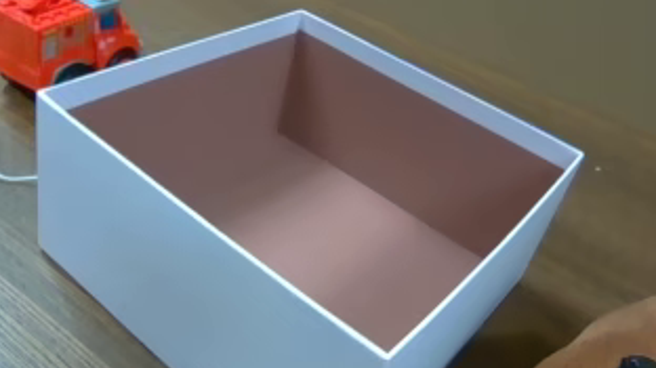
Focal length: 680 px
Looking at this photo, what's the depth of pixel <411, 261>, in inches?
15.7in
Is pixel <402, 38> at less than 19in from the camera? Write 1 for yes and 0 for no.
0
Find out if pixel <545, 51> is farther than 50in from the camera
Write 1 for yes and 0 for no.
0
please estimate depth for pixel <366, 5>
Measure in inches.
27.1in
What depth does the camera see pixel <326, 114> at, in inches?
17.3in
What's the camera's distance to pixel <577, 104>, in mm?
622mm
